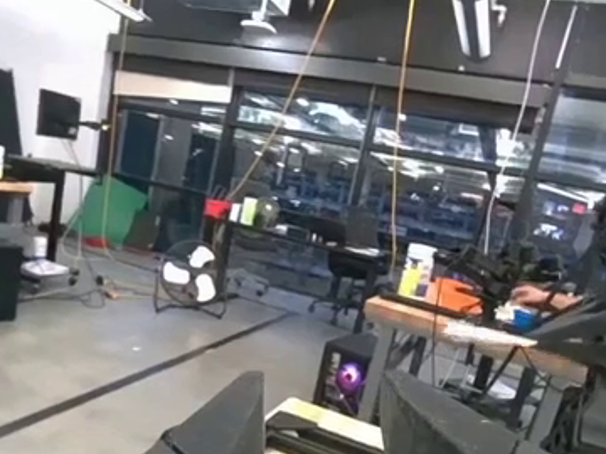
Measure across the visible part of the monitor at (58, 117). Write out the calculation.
Real span: about 29.3 cm
Edge pixels: (57, 136), (61, 94)
Span in pixels = sqrt((61 - 57)^2 + (136 - 94)^2) = 42 px
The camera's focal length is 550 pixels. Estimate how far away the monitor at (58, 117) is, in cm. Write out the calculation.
Depth = focal length * real span / span in pixels = 550 * 29.3 / 42 = 383.7 cm
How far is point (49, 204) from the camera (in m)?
4.57
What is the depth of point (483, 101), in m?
4.34
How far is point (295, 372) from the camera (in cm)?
364.2
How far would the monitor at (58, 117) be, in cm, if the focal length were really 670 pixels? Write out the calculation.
Depth = focal length * real span / span in pixels = 670 * 29.3 / 42 = 467.4 cm
